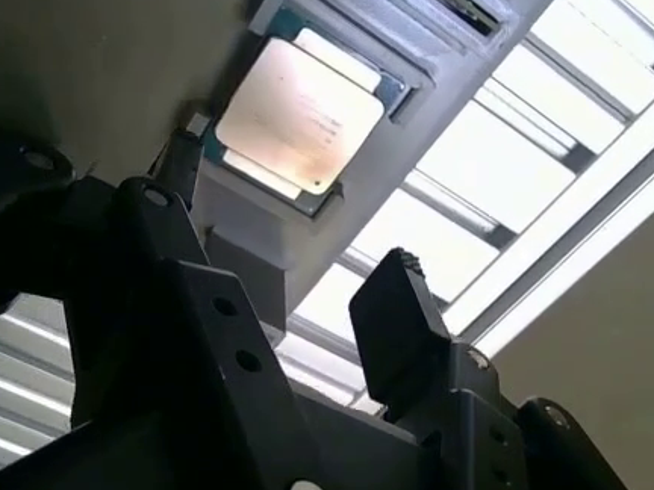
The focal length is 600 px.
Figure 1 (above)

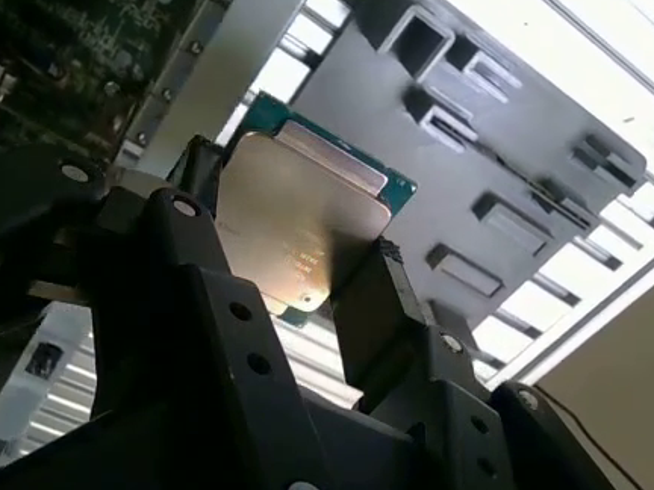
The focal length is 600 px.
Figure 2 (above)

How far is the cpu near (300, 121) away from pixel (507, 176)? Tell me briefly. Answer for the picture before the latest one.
Around 8.6 centimeters, point to point.
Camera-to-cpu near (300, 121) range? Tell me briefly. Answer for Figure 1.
Its depth is about 18.3 centimeters.
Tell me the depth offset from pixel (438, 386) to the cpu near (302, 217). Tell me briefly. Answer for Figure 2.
Looks like 3.7 centimeters.
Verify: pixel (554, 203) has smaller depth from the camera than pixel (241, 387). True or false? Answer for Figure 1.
False.
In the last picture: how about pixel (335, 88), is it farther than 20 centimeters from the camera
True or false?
True.
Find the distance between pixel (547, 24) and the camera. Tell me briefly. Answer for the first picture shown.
The depth is 19.7 centimeters.
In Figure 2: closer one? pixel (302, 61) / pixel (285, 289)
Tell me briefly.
Pixel (285, 289), by the look of it.
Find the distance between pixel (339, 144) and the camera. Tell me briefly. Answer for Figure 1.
The depth is 18.9 centimeters.
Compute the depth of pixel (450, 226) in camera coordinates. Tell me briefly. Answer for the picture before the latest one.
Roughly 23.5 centimeters.
